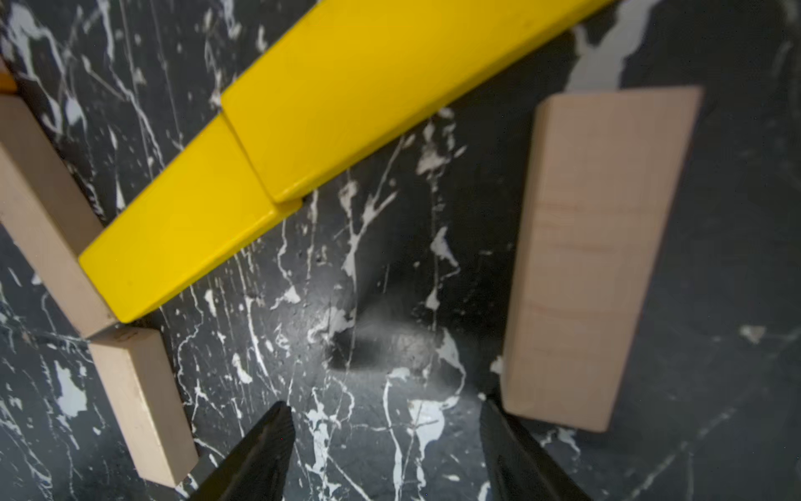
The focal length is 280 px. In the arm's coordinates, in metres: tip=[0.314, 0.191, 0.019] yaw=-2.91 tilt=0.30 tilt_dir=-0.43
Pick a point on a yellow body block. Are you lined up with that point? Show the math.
Yellow body block: at (204, 209)
Where the gripper would land: (396, 394)
Gap right in the picture ≈ -0.053 m
Gap up in the picture ≈ 0.064 m
Picture right, in the arm's axes = (cos(yaw), sin(yaw)) = (cos(-2.91), sin(-2.91)) = (-0.973, -0.230)
Picture up, in the arm's axes = (-sin(yaw), cos(yaw)) = (0.230, -0.973)
Move = gap right * picture right + gap up * picture up = -0.053 * (-0.973, -0.230) + 0.064 * (0.230, -0.973) = (0.066, -0.050) m
New position = tip + move = (0.314, 0.191) + (0.066, -0.050) = (0.380, 0.141) m
Length of the move = sqrt(0.066^2 + (-0.050)^2) = 0.083 m
Lined up (within 0.02 m)? 0.083 >= 0.02, so no
